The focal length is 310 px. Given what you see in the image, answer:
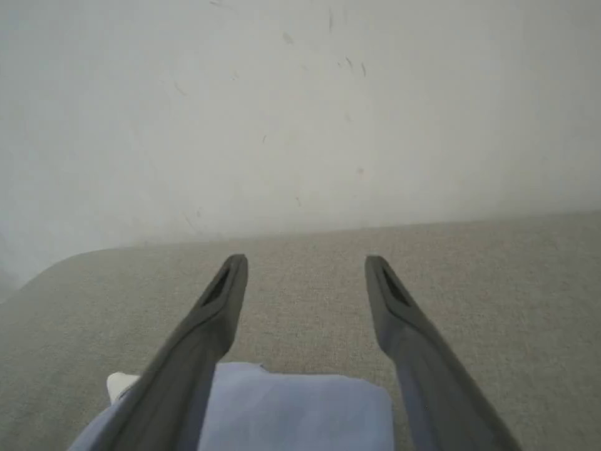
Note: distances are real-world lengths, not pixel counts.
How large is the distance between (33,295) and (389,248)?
579mm

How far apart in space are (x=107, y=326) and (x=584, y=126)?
67.0 cm

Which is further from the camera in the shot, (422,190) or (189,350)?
(422,190)

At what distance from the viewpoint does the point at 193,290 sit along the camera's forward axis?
393 millimetres

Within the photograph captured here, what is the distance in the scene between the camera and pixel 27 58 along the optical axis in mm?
553

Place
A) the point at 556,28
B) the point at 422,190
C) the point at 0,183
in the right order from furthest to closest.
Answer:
the point at 0,183
the point at 422,190
the point at 556,28

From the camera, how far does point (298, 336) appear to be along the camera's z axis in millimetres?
289

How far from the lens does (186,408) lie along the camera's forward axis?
0.205 ft

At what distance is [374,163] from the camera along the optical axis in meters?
0.504

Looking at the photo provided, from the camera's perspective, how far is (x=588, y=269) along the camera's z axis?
0.276 meters

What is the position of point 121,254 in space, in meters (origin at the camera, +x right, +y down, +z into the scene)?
(-0.323, 0.053, 0.561)

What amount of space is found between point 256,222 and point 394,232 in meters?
0.322

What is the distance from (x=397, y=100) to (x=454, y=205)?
20.1cm

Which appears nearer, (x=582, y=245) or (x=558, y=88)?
(x=582, y=245)

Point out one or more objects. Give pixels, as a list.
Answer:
- blue cloth (297,409)

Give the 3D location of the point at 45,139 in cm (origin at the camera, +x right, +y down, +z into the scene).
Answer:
(-54.6, -18.3, 65.5)

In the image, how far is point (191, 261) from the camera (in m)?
0.464

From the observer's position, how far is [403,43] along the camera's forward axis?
1.309 feet
